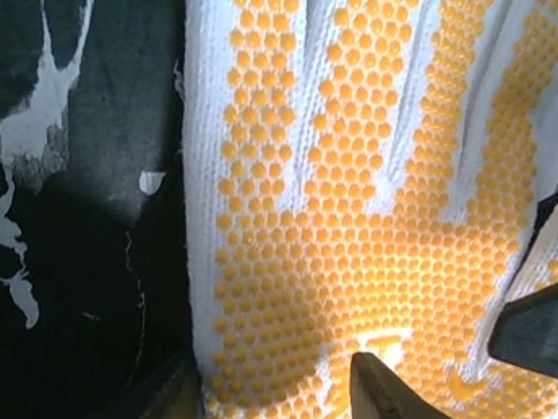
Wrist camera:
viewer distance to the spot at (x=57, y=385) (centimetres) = 12.6
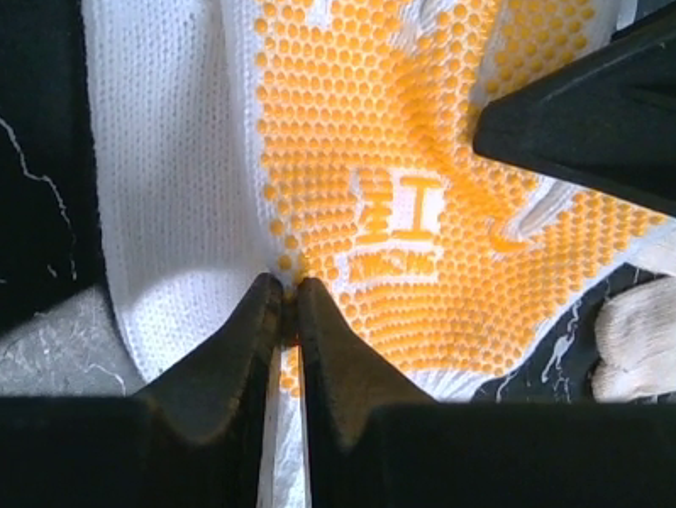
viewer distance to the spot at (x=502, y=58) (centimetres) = 16.3
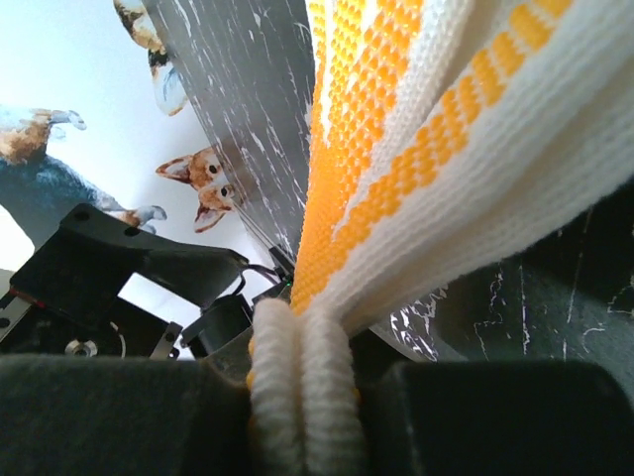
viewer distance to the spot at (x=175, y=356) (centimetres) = 24.8
